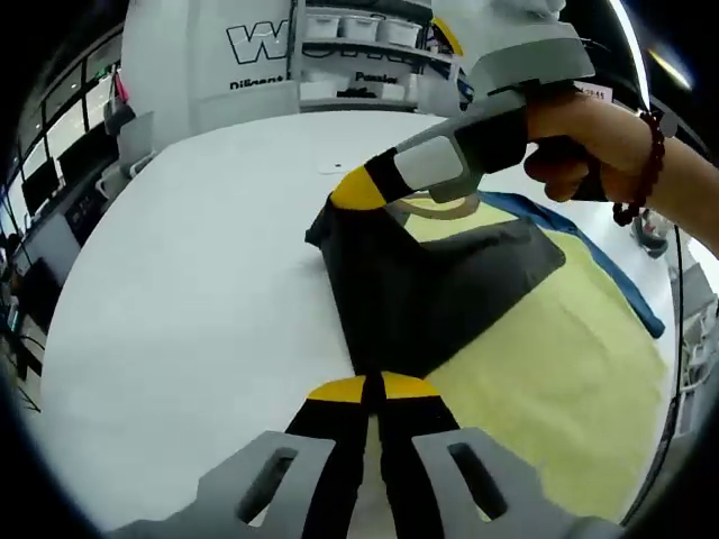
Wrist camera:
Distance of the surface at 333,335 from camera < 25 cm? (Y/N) Y
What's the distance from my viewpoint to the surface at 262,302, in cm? Approx. 15.6 cm
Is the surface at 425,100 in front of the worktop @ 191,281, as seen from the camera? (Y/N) N
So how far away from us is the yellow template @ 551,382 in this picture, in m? Approx. 0.114 m
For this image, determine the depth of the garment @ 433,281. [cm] Approx. 16.9 cm
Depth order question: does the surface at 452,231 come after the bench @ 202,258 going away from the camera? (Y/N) Y
